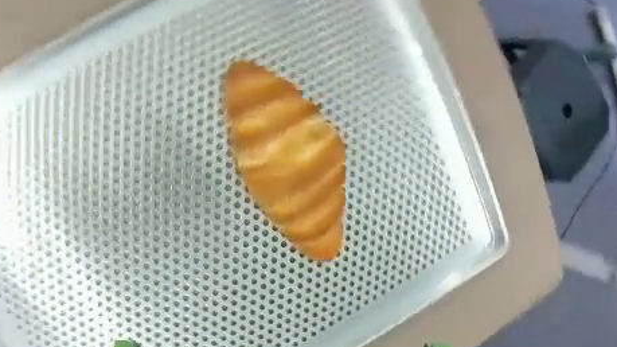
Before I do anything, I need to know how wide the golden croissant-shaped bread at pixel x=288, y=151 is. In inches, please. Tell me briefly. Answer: 2.6 in, roughly.
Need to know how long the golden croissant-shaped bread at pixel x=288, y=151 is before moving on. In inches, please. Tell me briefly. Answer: Approximately 4.9 in.
